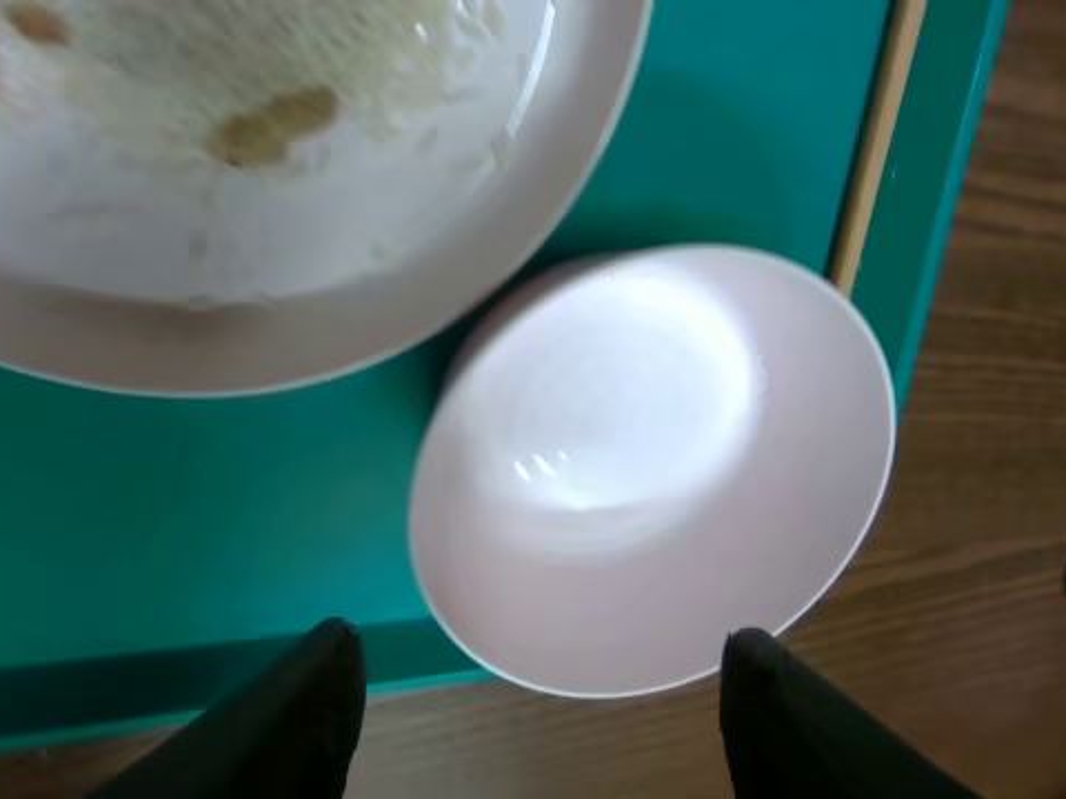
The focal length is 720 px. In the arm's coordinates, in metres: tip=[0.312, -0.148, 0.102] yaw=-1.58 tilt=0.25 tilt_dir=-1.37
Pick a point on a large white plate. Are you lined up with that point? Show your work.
Large white plate: at (14, 267)
Spot straight below the gripper: (443, 374)
Error right in the image ≈ -0.091 m
Error up in the image ≈ 0.033 m
Image right, in the arm's axes = (cos(yaw), sin(yaw)) = (cos(-1.58), sin(-1.58)) = (-0.009, -1.000)
Image up, in the arm's axes = (-sin(yaw), cos(yaw)) = (1.000, -0.009)
Move = error right × image right + error up × image up = -0.091 × (-0.009, -1.000) + 0.033 × (1.000, -0.009) = (0.034, 0.091) m
New position = tip + move = (0.312, -0.148) + (0.034, 0.091) = (0.346, -0.057) m
Length of the move = √(0.034² + 0.091²) = 0.097 m
Lined up (within 0.02 m)? 0.097 ≥ 0.02, so no
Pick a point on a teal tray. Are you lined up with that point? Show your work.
Teal tray: at (96, 542)
Spot straight below the gripper: (443, 374)
Error right in the image ≈ -0.094 m
Error up in the image ≈ -0.042 m
Image right, in the arm's axes = (cos(yaw), sin(yaw)) = (cos(-1.58), sin(-1.58)) = (-0.009, -1.000)
Image up, in the arm's axes = (-sin(yaw), cos(yaw)) = (1.000, -0.009)
Move = error right × image right + error up × image up = -0.094 × (-0.009, -1.000) + (-0.042) × (1.000, -0.009) = (-0.041, 0.094) m
New position = tip + move = (0.312, -0.148) + (-0.041, 0.094) = (0.271, -0.054) m
Length of the move = √((-0.041)² + 0.094²) = 0.103 m
Lined up (within 0.02 m)? 0.103 ≥ 0.02, so no
